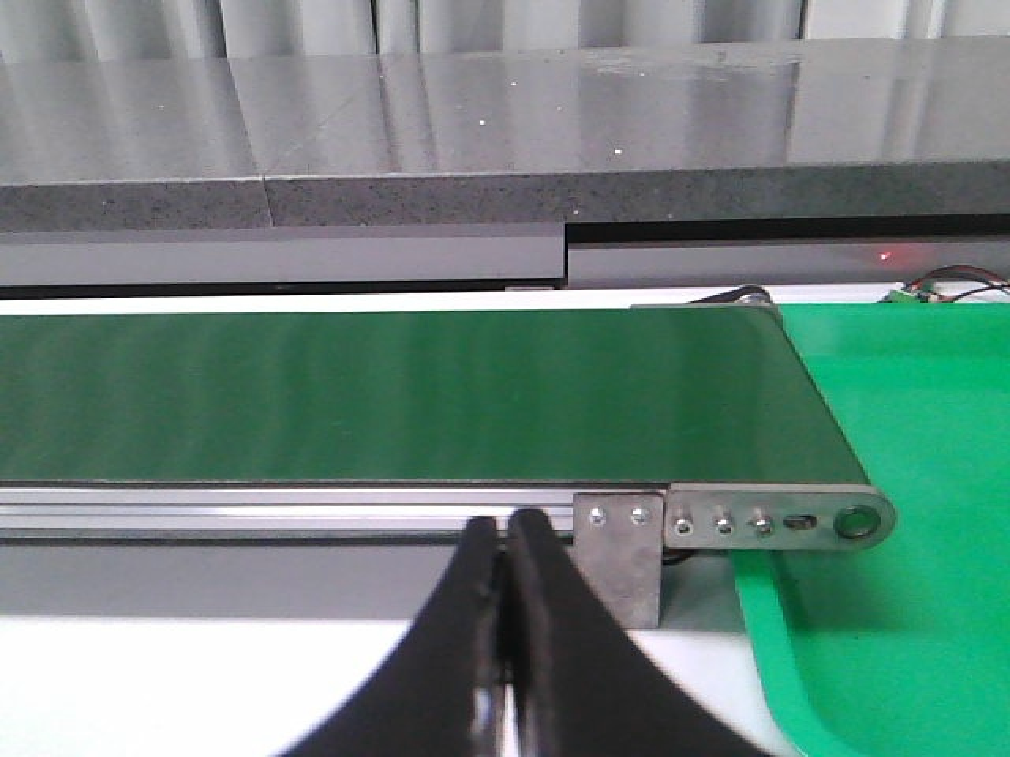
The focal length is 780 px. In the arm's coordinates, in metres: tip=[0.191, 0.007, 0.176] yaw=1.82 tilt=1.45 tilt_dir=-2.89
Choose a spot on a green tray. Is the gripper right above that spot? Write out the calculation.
Green tray: at (881, 645)
Where the gripper would land: below the picture
Offset right in the picture ≈ 0.139 m
Offset up in the picture ≈ 0.129 m
Picture right, in the arm's axes = (cos(yaw), sin(yaw)) = (cos(1.82), sin(1.82)) = (-0.247, 0.969)
Picture up, in the arm's axes = (-sin(yaw), cos(yaw)) = (-0.969, -0.247)
Move = offset right · picture right + offset up · picture up = 0.139 · (-0.247, 0.969) + 0.129 · (-0.969, -0.247) = (-0.159, 0.103) m
Target = tip + move = (0.191, 0.007) + (-0.159, 0.103) = (0.032, 0.110) m
Length of the move = √((-0.159)² + 0.103²) = 0.189 m
Lined up (within 0.02 m)? 0.189 ≥ 0.02, so no
